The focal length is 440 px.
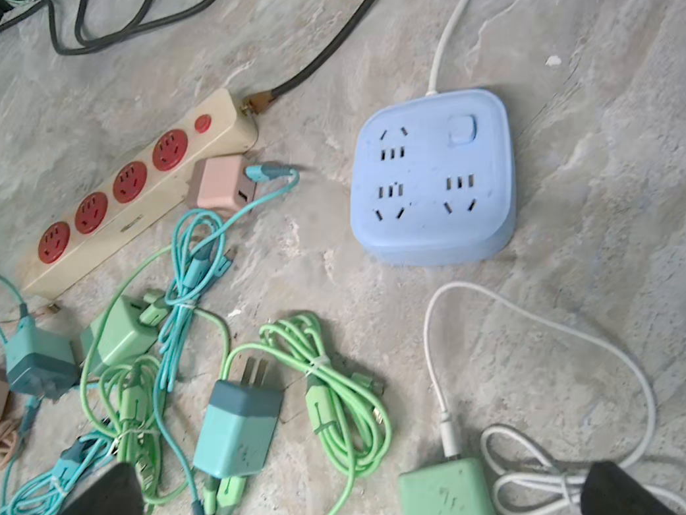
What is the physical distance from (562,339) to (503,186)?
0.083 meters

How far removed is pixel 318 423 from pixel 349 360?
0.133 ft

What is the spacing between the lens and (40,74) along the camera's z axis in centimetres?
57.6

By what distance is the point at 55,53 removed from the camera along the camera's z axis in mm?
580

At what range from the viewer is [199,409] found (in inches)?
12.47

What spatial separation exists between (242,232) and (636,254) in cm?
26.2

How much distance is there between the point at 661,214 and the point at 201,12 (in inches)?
18.06

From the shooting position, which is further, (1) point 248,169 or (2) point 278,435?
(1) point 248,169

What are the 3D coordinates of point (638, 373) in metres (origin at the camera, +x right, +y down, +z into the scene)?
(0.146, 0.053, 0.219)

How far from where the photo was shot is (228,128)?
0.354 metres

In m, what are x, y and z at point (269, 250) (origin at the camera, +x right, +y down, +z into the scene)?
(-0.054, -0.006, 0.333)

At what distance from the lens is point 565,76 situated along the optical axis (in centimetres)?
28.2

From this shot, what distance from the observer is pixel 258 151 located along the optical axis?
37.0 centimetres

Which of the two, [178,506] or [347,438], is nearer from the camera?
[347,438]

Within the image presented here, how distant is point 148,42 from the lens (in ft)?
1.623

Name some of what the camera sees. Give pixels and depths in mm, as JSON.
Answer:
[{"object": "blue socket block", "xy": [435, 172], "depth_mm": 263}]

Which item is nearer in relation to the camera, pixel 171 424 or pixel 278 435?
pixel 278 435

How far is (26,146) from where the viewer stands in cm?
53.2
